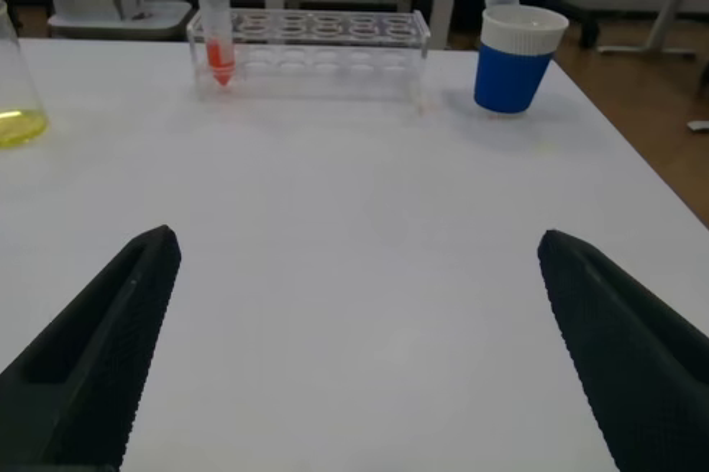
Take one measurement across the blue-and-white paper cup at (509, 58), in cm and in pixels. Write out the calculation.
Physical span ≈ 6.4 cm
Opposite edges: (480, 55), (548, 63)
Span in the image = √((548 - 480)² + (63 - 55)²) = 68 px
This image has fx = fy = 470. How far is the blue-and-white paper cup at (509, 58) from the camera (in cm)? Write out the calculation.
Depth = focal length · physical span / span in the image = 470 · 6.4 / 68 = 44.2 cm
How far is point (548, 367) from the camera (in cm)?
26.9
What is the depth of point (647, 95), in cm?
226.5
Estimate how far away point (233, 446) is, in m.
0.23
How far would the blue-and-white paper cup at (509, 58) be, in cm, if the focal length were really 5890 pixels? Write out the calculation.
Depth = focal length · physical span / span in the image = 5890 · 6.4 / 68 = 554.4 cm
